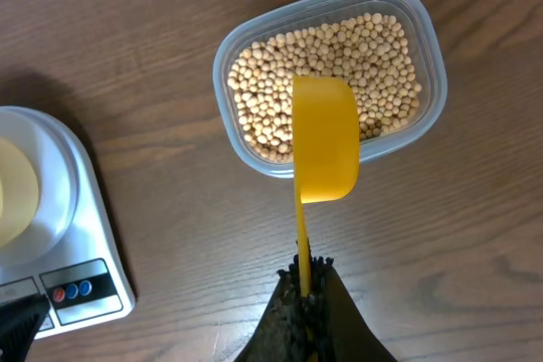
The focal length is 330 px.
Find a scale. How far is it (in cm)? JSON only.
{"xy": [57, 262], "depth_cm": 30.2}
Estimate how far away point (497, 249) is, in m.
0.298
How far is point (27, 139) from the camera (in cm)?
28.1
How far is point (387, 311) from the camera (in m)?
0.306
